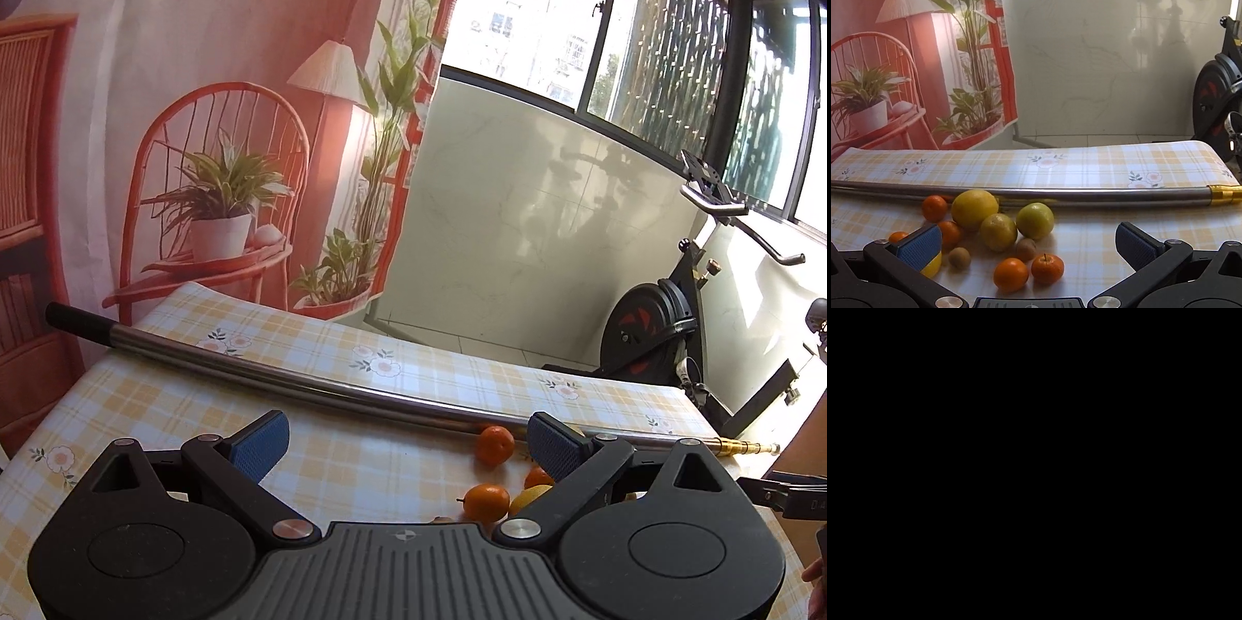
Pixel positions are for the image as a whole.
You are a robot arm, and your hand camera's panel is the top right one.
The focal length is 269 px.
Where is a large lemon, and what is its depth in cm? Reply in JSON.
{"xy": [975, 209], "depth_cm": 33.5}
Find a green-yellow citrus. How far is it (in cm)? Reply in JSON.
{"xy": [1035, 221], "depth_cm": 31.4}
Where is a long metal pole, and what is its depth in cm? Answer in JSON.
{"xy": [1077, 195], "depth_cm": 35.9}
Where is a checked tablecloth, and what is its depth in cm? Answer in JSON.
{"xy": [1113, 162], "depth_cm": 45.9}
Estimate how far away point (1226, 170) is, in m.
0.398
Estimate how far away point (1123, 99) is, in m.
1.375
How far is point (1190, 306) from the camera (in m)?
0.050
